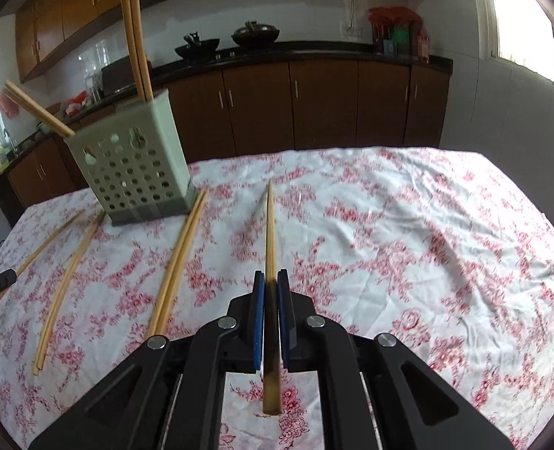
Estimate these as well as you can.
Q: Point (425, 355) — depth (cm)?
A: 12.3 cm
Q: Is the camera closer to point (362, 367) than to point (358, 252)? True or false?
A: true
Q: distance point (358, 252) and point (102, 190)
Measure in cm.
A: 30.6 cm
